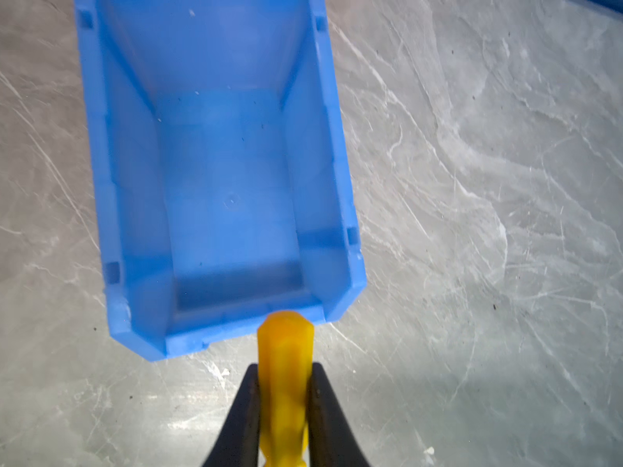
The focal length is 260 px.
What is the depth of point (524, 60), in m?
0.37
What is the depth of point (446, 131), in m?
0.33
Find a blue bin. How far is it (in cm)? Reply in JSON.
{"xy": [225, 200], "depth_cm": 26.3}
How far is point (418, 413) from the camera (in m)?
0.29
